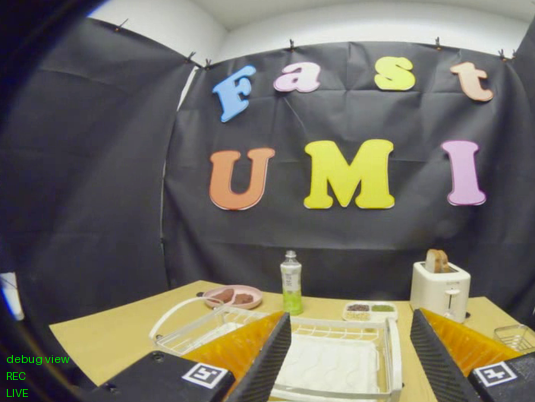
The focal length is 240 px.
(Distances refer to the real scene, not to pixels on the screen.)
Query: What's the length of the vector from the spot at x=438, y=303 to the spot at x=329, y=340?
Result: About 27.9 cm
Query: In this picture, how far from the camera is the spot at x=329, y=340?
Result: About 43.0 cm
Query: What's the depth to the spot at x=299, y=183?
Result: About 93.9 cm
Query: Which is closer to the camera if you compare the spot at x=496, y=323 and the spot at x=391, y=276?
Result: The spot at x=496, y=323
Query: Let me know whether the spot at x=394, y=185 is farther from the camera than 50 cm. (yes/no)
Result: Yes
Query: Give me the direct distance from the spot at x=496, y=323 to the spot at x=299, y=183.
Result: About 85.5 cm
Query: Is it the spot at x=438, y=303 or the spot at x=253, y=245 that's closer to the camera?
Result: The spot at x=438, y=303
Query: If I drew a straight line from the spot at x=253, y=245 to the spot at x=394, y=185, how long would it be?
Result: About 60.8 cm
